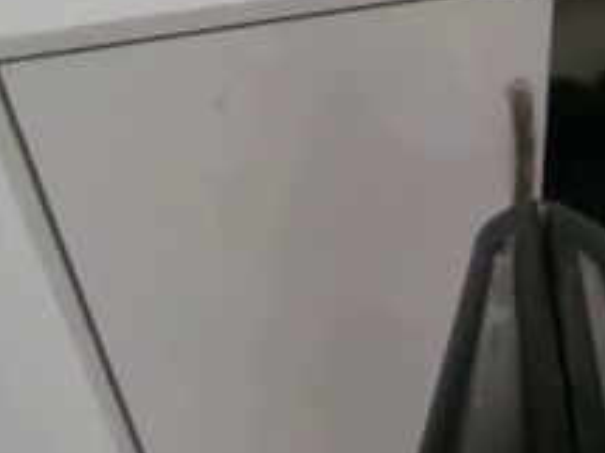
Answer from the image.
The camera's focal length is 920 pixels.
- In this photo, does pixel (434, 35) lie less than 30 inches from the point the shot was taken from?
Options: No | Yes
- Yes
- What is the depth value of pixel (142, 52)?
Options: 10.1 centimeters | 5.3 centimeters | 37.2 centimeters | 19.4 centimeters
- 37.2 centimeters
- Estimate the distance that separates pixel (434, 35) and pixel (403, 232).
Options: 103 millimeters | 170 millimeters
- 103 millimeters
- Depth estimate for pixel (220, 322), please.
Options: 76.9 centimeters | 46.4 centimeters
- 46.4 centimeters
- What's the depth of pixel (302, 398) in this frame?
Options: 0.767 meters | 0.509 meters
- 0.509 meters
